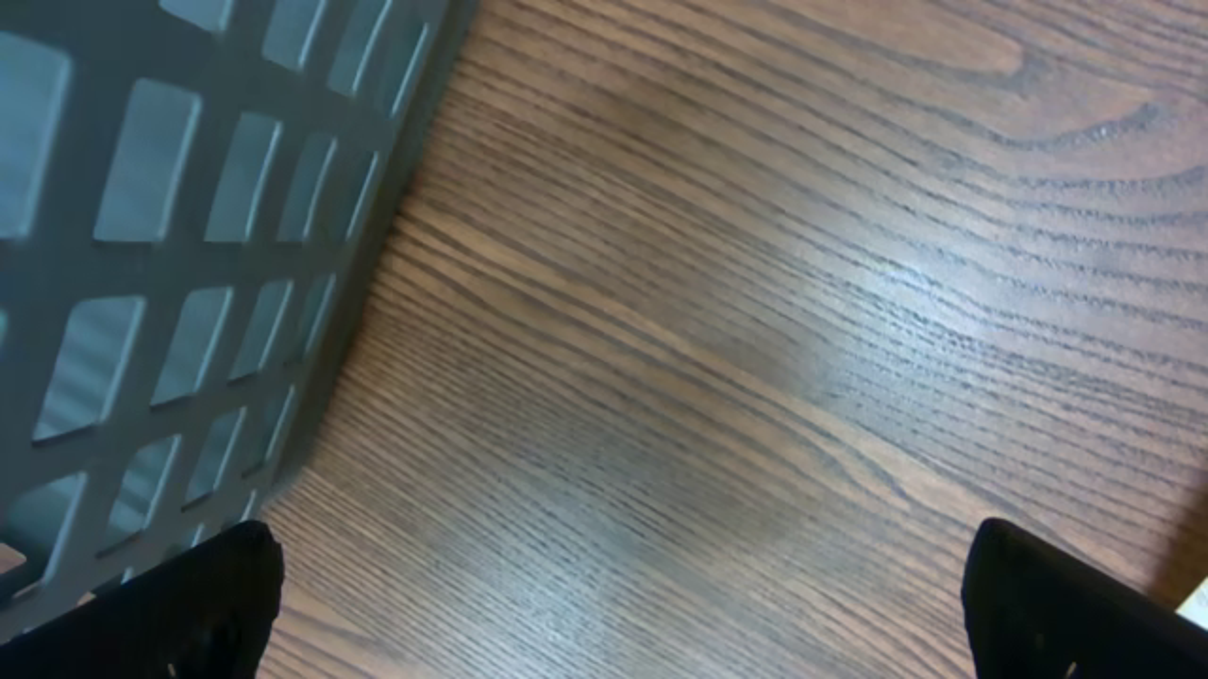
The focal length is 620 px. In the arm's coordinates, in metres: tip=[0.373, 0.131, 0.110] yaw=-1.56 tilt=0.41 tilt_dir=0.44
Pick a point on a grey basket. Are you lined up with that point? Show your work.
Grey basket: pixel (216, 119)
Going straight down, the gripper lands at: (662, 411)
Offset right in the image ≈ -0.071 m
Offset up in the image ≈ 0.071 m
Image right, in the arm's axes = (cos(yaw), sin(yaw)) = (cos(-1.56), sin(-1.56)) = (0.011, -1.000)
Image up, in the arm's axes = (-sin(yaw), cos(yaw)) = (1.000, 0.011)
Move = offset right * image right + offset up * image up = -0.071 * (0.011, -1.000) + 0.071 * (1.000, 0.011) = (0.070, 0.072) m
Target = tip + move = (0.373, 0.131) + (0.070, 0.072) = (0.443, 0.203) m
Distance to move = sqrt(0.070^2 + 0.072^2) = 0.100 m
Lined up (within 0.02 m)? 0.100 >= 0.02, so no
